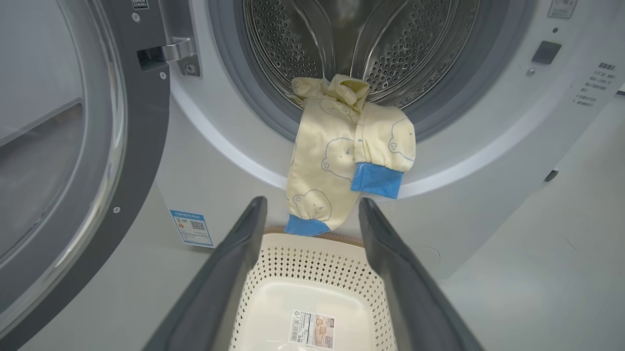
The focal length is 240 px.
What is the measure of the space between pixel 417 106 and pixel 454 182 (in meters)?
0.122

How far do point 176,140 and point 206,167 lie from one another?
0.185ft

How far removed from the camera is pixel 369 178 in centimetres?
33.0

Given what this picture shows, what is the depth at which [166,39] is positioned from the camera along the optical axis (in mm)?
249

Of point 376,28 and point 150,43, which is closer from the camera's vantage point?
point 150,43

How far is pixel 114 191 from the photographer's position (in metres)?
0.231

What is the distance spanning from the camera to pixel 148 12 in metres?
0.212

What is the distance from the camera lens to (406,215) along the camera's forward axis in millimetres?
395

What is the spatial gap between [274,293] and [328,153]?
1.003 ft

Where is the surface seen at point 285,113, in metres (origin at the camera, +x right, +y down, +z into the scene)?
(-0.035, -0.100, 0.325)

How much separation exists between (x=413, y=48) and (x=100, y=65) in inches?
24.27

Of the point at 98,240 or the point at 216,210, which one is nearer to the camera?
the point at 98,240

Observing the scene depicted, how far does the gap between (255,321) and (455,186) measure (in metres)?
0.415

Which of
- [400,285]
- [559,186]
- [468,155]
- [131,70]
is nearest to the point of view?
[400,285]

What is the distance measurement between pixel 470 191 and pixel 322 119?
24.4 cm

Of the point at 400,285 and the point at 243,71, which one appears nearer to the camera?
the point at 400,285

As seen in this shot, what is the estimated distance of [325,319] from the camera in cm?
44.0

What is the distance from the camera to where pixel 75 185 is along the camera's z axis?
0.646ft

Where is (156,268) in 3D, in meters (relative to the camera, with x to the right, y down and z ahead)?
(-0.331, 0.177, 0.505)

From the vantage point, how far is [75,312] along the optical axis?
16.50 inches

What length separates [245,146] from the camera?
14.15 inches

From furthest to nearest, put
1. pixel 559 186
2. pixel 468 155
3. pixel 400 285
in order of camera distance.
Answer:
1. pixel 559 186
2. pixel 468 155
3. pixel 400 285

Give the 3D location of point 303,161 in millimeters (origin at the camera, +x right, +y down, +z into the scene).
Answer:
(-12, -36, 347)
